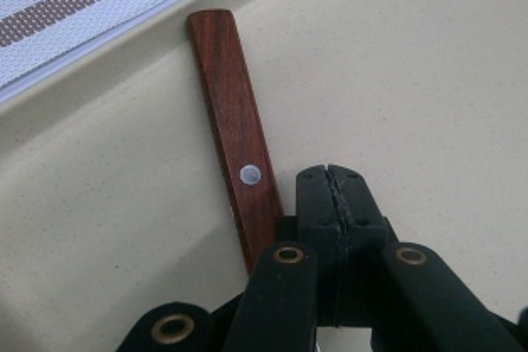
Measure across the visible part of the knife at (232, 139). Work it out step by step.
True span ≈ 1.4 cm
Edges: (215, 144), (262, 132)
Span in pixels = √((262 - 215)² + (144 - 132)²) = 49 px
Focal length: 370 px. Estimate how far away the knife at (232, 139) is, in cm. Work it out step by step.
Depth = focal length × true span / span in pixels = 370 × 1.4 / 49 = 10.6 cm
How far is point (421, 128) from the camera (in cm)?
13.4
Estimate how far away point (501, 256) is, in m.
0.12
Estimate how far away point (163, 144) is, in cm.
11.6
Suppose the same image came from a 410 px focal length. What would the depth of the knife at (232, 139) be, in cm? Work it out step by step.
Depth = focal length × true span / span in pixels = 410 × 1.4 / 49 = 11.7 cm
